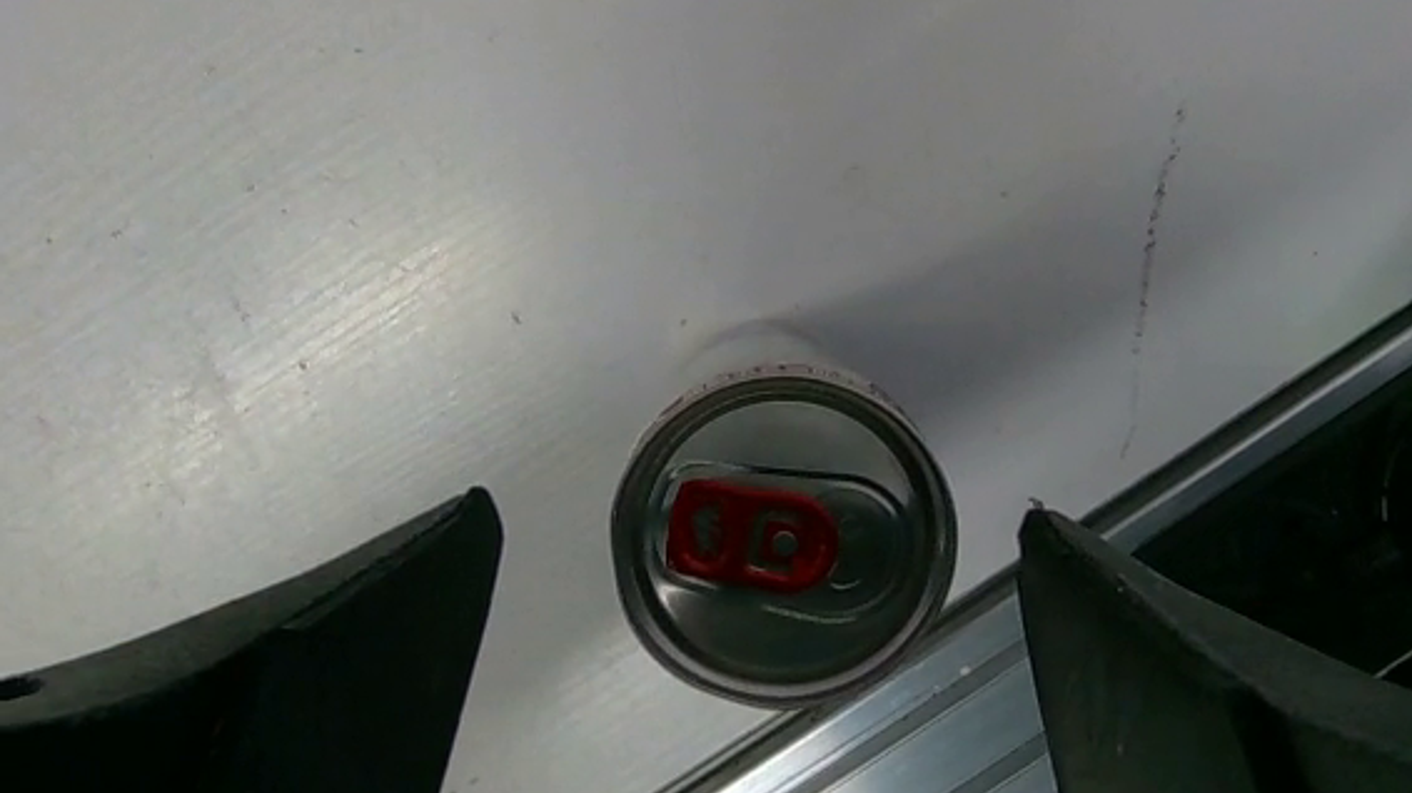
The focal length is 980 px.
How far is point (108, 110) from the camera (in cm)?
25.4
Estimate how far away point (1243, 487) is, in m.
0.280
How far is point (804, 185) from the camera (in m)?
0.267
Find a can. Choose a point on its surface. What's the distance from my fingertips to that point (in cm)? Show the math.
Where the fingertips would meet: pixel (755, 523), depth ≈ 14.9 cm
Can: pixel (784, 537), depth ≈ 14.3 cm
Forward = object depth − fingertip depth = 14.3 − 14.9 = -0.6 cm
Right of the fingertips ≈ 0.4 cm
Down from the fingertips ≈ 0.1 cm
Straight-line distance = √(forward² + right² + down²) = √((-0.6)² + 0.4² + 0.1²) = 0.7 cm
